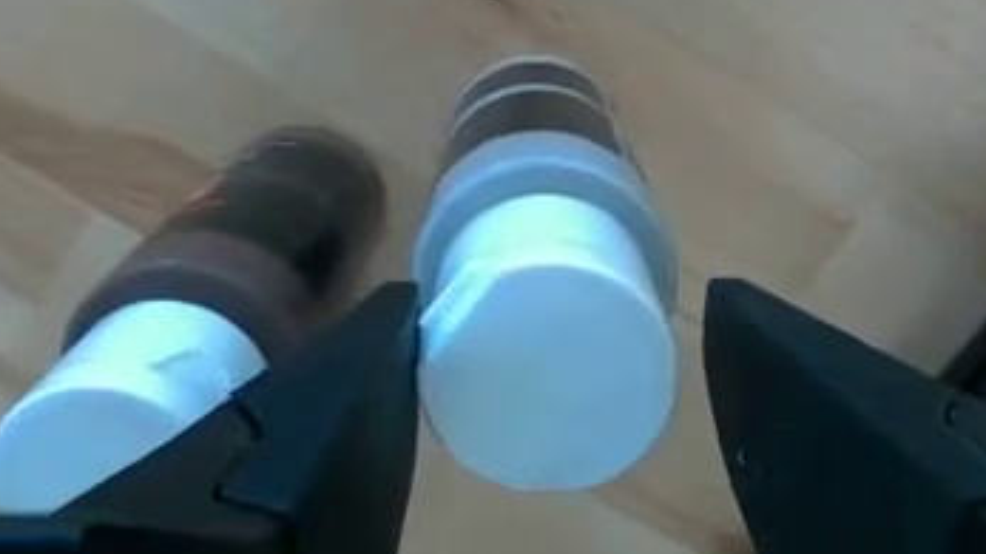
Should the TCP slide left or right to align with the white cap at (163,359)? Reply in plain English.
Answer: For the white cap at (163,359), it's left.
